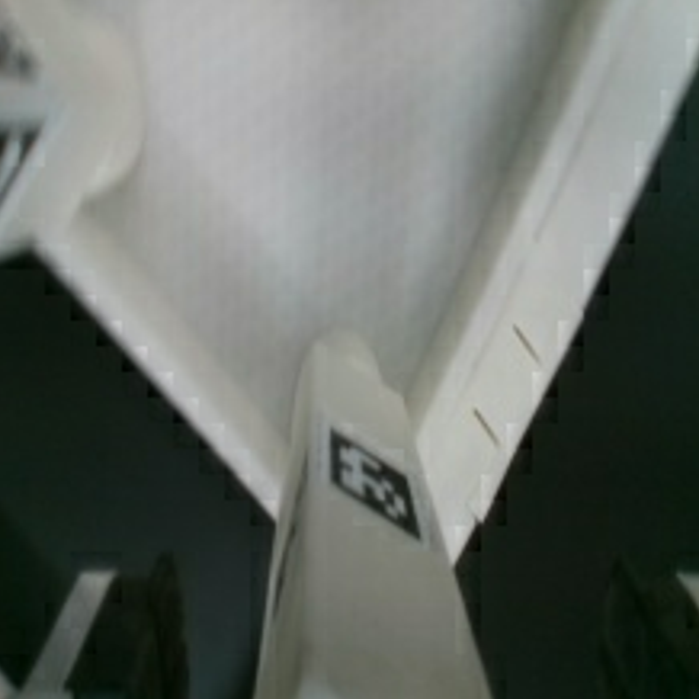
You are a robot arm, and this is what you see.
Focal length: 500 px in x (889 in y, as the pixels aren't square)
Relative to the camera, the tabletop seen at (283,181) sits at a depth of 7.1 inches.
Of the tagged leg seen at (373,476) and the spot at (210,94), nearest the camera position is the tagged leg seen at (373,476).
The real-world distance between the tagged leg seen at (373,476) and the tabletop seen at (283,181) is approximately 3.5 inches.
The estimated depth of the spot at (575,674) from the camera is 8.4 inches.
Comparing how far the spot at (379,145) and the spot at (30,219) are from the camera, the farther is the spot at (379,145).
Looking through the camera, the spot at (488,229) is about 7.0 inches away.
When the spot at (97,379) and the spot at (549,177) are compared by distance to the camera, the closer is the spot at (549,177).
